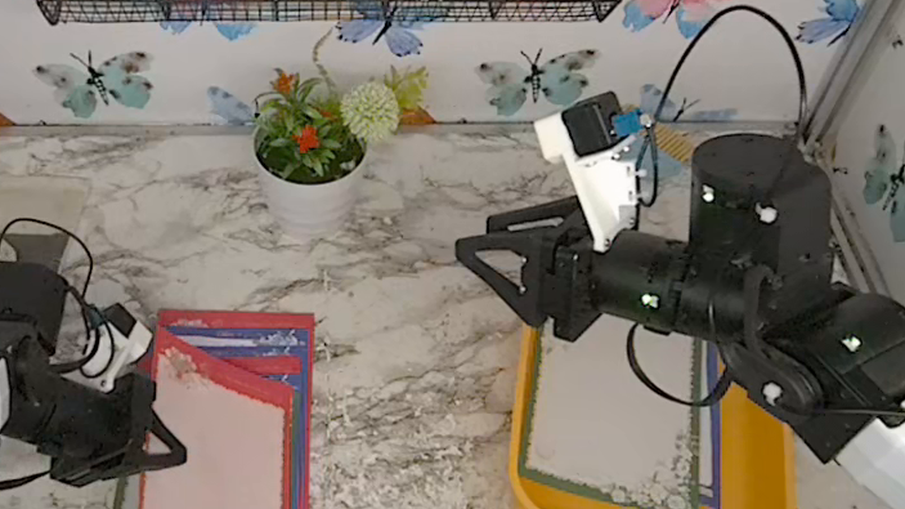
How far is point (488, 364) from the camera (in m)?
1.021
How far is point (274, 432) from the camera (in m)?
0.966
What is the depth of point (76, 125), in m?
1.272
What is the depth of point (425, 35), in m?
1.174
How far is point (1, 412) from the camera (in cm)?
63.3
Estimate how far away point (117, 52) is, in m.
1.201
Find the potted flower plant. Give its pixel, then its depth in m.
(312, 138), 1.016 m
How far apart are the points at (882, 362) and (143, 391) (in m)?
0.518
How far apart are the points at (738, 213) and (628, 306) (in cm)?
10.1
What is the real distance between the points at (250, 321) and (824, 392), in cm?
64.3
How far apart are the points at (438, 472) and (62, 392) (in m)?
0.386
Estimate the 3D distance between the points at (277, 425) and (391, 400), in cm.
12.3
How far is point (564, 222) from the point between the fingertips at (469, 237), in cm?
8.4
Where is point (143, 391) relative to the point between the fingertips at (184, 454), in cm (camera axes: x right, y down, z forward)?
-2.4, -6.8, -7.1
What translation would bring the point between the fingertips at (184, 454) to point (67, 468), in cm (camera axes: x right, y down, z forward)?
-8.8, -0.3, -6.1
